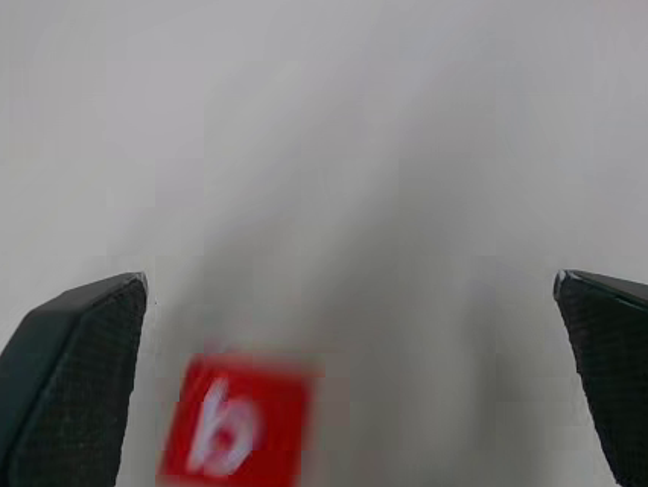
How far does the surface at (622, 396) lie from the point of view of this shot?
~9 centimeters
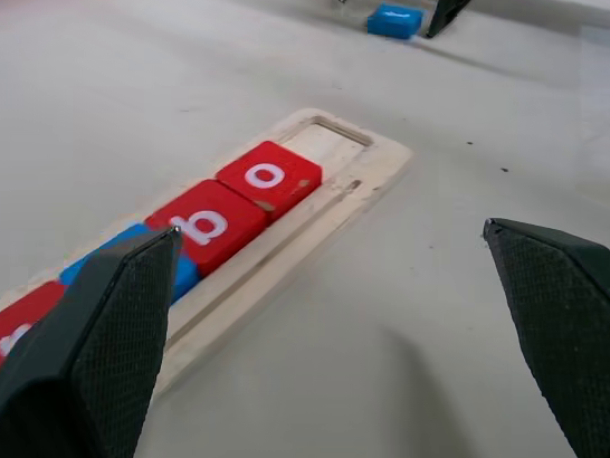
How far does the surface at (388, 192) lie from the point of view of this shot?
~18 centimeters
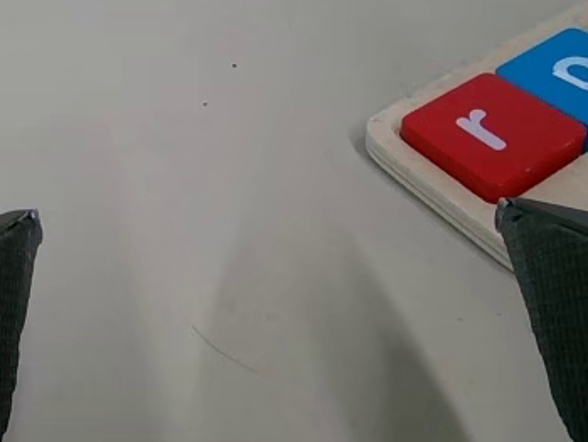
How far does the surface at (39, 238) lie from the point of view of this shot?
~10 centimeters
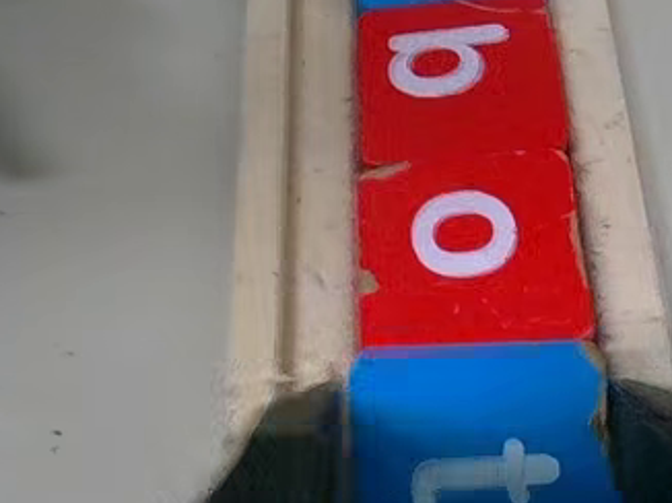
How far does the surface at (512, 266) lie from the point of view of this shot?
~11 centimeters
